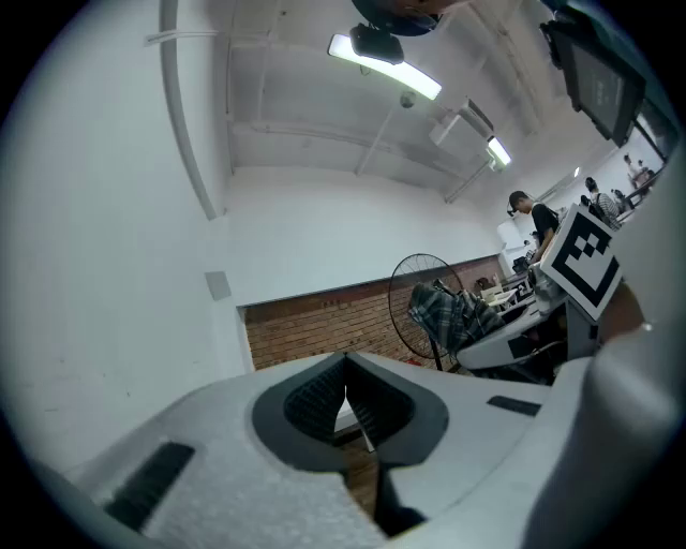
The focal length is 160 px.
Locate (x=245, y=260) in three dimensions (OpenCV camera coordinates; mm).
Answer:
(-835, -128, 1260)

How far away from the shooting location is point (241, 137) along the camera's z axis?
1.302 m

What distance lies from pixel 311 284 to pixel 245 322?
2.154ft

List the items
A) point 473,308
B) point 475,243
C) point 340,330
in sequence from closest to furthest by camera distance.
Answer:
point 473,308
point 340,330
point 475,243

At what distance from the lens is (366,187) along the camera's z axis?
218.8 centimetres

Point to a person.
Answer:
[537, 221]

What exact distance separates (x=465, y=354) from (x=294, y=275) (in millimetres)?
1352

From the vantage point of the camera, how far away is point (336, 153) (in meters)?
1.904

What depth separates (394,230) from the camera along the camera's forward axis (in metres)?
2.021

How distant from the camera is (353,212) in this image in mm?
1882

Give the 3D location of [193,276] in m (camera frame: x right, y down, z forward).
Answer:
(-0.906, 0.007, 0.770)

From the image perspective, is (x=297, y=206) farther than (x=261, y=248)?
Yes

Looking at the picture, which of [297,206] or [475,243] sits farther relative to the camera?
[475,243]

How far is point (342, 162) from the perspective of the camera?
6.745 ft

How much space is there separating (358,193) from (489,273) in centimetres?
324.8

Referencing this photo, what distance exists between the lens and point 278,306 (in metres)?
1.374

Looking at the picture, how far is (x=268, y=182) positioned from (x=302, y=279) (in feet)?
4.143

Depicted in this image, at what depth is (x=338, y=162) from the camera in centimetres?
203.8
